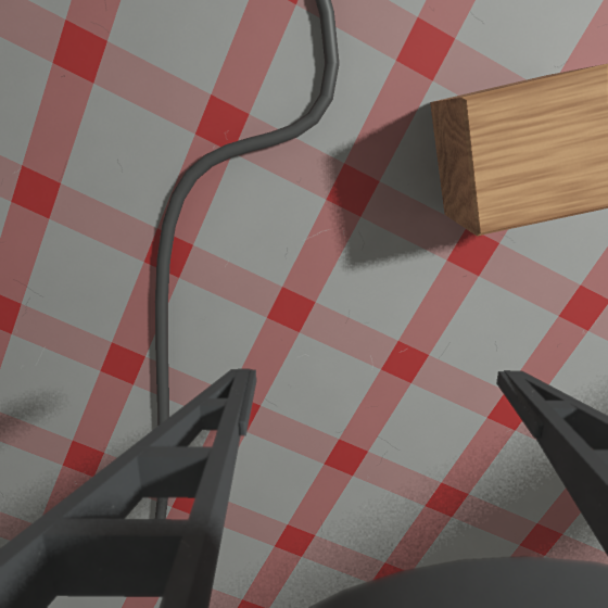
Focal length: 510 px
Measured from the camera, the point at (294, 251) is 0.225 m away.
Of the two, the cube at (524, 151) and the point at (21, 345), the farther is the point at (21, 345).
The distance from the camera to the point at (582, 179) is 0.170 m.
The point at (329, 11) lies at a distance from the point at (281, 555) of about 0.263 m.
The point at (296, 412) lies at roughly 0.252 m from the camera.
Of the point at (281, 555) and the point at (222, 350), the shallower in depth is the point at (222, 350).
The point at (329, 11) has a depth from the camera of 0.189 m.
